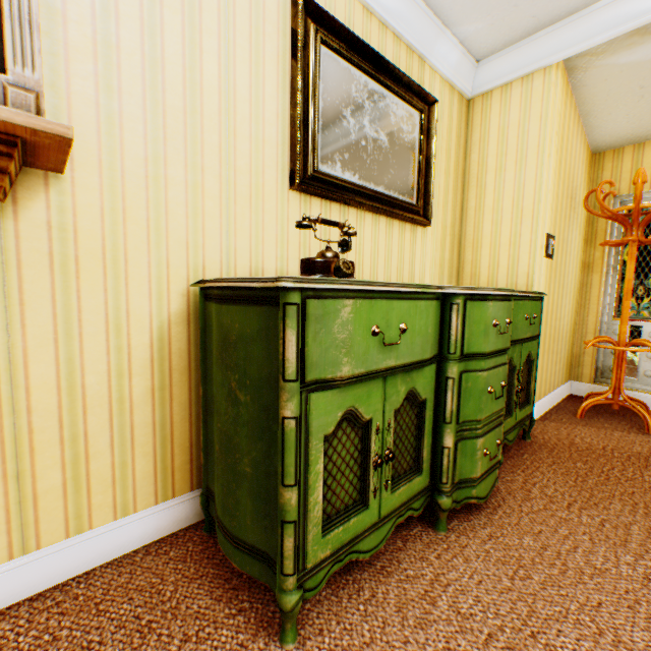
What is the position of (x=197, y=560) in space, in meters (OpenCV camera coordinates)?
(-0.55, 1.01, 1.39)

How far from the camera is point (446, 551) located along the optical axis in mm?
1475

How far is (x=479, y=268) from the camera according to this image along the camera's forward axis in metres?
3.06

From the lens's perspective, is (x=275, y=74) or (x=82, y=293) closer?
(x=82, y=293)

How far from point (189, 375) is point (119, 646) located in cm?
94

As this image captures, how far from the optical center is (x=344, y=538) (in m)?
1.18

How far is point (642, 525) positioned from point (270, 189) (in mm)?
2615

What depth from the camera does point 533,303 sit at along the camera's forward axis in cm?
229

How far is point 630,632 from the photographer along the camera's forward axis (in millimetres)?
1136

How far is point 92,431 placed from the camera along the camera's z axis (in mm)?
1312

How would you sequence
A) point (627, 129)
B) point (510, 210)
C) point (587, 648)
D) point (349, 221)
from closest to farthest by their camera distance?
point (587, 648), point (349, 221), point (510, 210), point (627, 129)

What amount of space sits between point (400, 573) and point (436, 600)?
6.4 inches

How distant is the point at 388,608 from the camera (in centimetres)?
120

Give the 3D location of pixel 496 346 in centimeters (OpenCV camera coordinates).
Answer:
(87, 11, 165)

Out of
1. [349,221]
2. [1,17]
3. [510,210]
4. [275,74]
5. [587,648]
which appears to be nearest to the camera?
[1,17]

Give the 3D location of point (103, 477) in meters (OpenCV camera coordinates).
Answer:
(-0.92, 0.63, 1.35)

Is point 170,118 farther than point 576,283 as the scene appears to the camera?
No

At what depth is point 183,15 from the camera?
140cm

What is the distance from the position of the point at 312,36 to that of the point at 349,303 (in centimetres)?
172

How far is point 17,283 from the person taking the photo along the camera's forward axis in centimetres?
113

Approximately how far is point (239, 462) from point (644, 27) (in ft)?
12.9

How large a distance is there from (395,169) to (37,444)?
2551 millimetres

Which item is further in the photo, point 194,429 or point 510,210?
point 510,210
